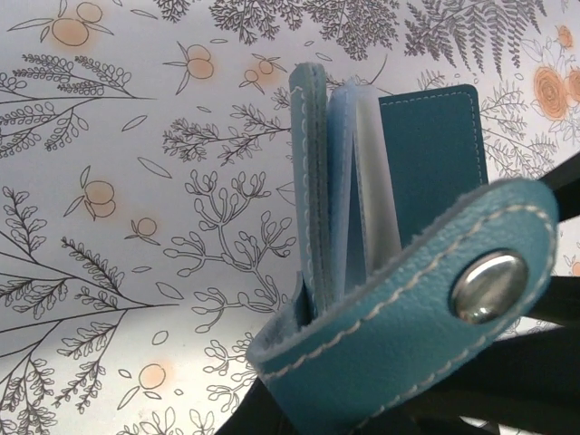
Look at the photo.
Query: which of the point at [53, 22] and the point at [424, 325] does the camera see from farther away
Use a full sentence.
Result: Between the point at [53, 22] and the point at [424, 325], the greater distance from the camera belongs to the point at [53, 22].
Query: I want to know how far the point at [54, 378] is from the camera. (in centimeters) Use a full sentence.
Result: The point at [54, 378] has a depth from the camera of 13.5 cm.
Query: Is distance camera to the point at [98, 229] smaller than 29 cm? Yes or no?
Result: Yes
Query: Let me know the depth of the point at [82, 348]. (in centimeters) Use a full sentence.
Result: The point at [82, 348] sits 13.9 cm from the camera.
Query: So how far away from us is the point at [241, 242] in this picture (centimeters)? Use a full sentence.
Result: From the viewpoint of this photo, the point at [241, 242] is 16.6 cm away.
